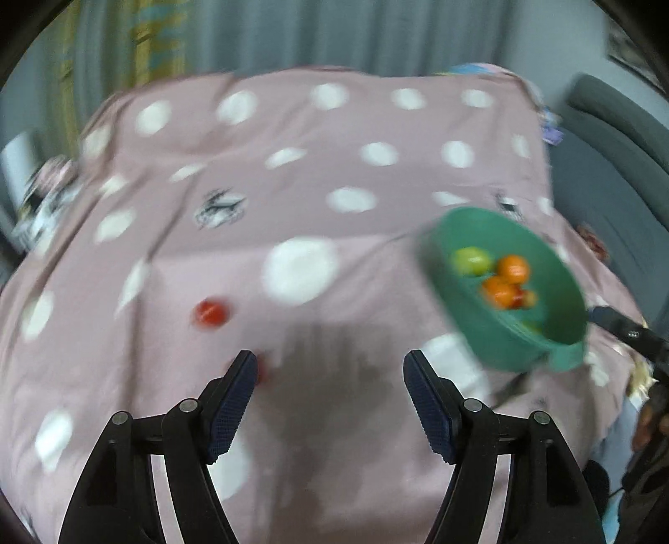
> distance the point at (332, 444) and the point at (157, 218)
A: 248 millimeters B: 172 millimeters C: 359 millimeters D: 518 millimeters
C
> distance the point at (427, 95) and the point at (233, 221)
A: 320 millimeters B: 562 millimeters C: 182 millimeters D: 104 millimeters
B
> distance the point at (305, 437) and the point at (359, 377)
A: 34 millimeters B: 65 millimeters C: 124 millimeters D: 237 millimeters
B
